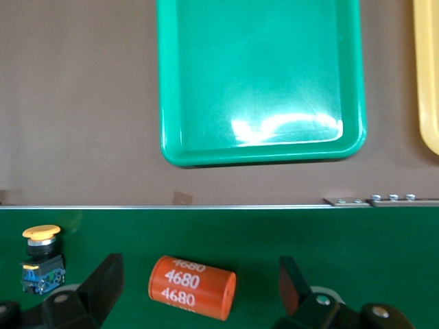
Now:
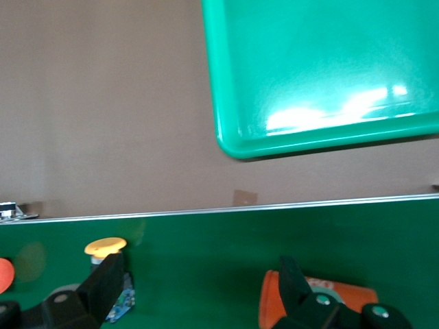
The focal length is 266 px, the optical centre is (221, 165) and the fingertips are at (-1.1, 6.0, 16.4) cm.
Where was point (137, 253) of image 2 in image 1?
[70, 239]
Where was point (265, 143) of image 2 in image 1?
[200, 154]
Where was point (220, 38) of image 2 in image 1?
[171, 63]
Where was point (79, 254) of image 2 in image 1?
[18, 237]
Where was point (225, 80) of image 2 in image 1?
[172, 98]
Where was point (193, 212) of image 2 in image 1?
[127, 207]
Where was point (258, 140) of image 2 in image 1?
[196, 152]
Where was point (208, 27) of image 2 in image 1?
[161, 53]
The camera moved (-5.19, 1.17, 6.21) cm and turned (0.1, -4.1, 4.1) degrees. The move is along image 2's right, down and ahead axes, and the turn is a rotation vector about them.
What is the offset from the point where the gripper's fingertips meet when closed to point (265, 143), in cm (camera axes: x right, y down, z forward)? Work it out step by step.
Match in image 1: (200, 154)
Lens distortion: small
Corrected for the turn = (200, 154) rotated by (-0.1, 4.1, -4.1) degrees = (218, 155)
Parallax in x = 218 - 265 = -47 px
Pixels from centre = 218 - 221 = -3 px
Depth = (focal length × move right - pixels from centre × move ahead) / parallax = (266 × (-5.19) - (-3) × 6.21) / (-47) = (-1380.54 - (-18.63)) / (-47) = -1361.91 / (-47) = 29.0 cm
Right of the camera = (x - centre x) × depth / focal length = (265 - 221) × 29.0 / 266 = 4.8 cm
Down from the camera = (y - centre y) × depth / focal length = (143 - 165) × 29.0 / 266 = -2.4 cm
Offset = (right, down, depth) - fingertips = (4.8, -2.4, 29.0) - (-1.1, 6.0, 16.4) = (5.9, -8.4, 12.6) cm
Would closing now pinch that exact spot? no
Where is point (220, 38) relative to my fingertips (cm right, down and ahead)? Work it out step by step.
Match in image 1: (171, 63)
Lens distortion: small
Corrected for the turn = (171, 63) rotated by (-0.1, 4.1, -4.1) degrees = (183, 68)
Parallax in x = 183 - 220 = -37 px
Pixels from centre = 183 - 221 = -38 px
Depth = (focal length × move right - pixels from centre × move ahead) / parallax = (266 × (-5.19) - (-38) × 6.21) / (-37) = (-1380.54 - (-235.98)) / (-37) = -1144.56 / (-37) = 30.9 cm
Right of the camera = (x - centre x) × depth / focal length = (220 - 221) × 30.9 / 266 = -0.1 cm
Down from the camera = (y - centre y) × depth / focal length = (38 - 165) × 30.9 / 266 = -14.8 cm
Offset = (right, down, depth) - fingertips = (-0.1, -14.8, 30.9) - (-1.1, 6.0, 16.4) = (1.0, -20.8, 14.5) cm
Would closing now pinch that exact spot? no
